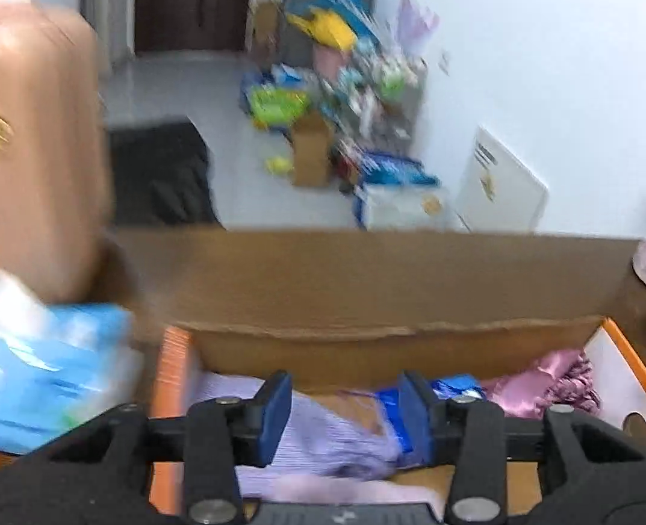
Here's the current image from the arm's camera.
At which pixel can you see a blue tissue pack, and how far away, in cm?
[30, 374], 22.1cm

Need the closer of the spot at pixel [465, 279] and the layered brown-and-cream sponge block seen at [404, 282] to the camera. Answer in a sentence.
I'd need a view that shows the layered brown-and-cream sponge block, and this one doesn't.

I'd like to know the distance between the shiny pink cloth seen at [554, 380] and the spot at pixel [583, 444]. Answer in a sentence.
A string stretched from the shiny pink cloth seen at [554, 380] to the spot at pixel [583, 444] would measure 24.6cm.

